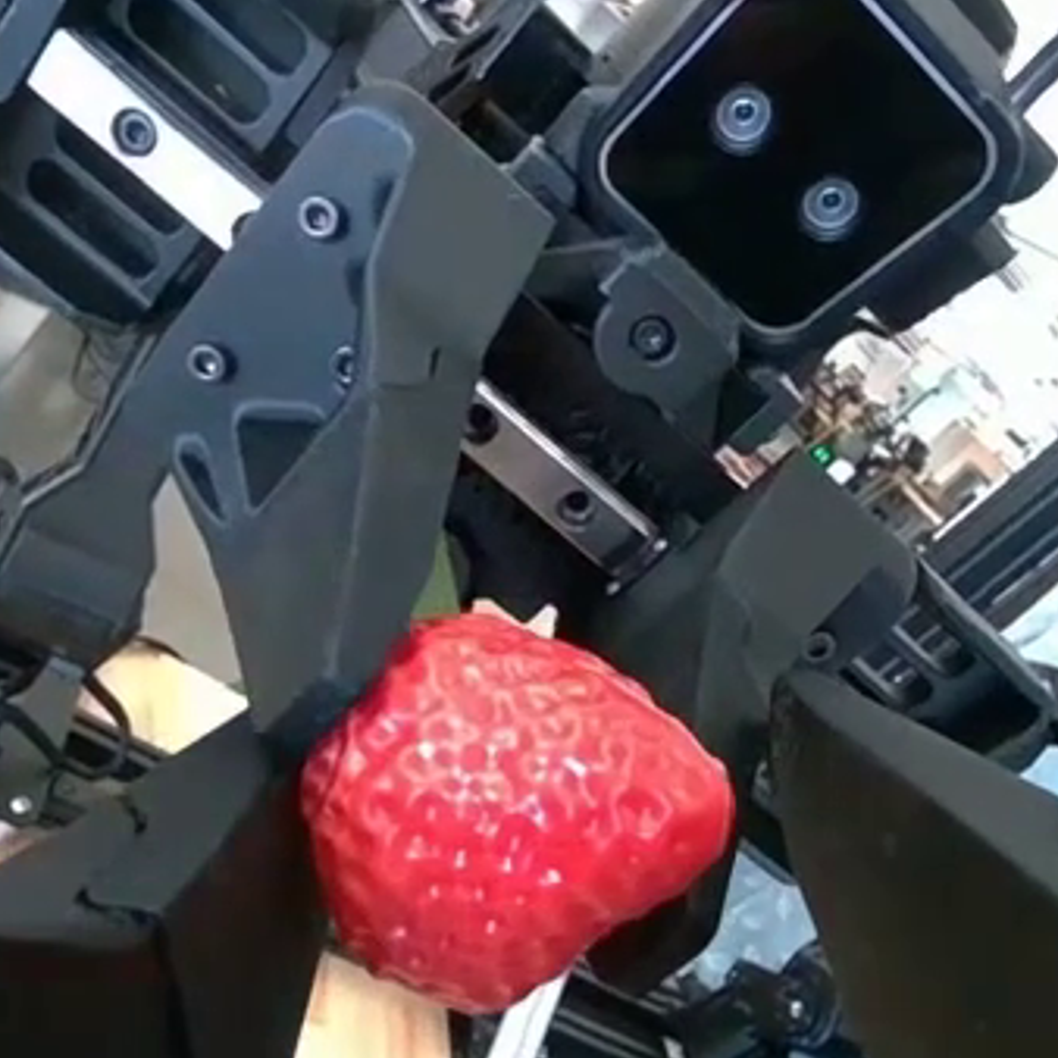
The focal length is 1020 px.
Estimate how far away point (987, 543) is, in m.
0.507
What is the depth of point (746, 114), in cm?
13.5
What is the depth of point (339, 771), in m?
0.081
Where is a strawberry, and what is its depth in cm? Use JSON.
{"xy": [505, 812], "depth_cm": 7.5}
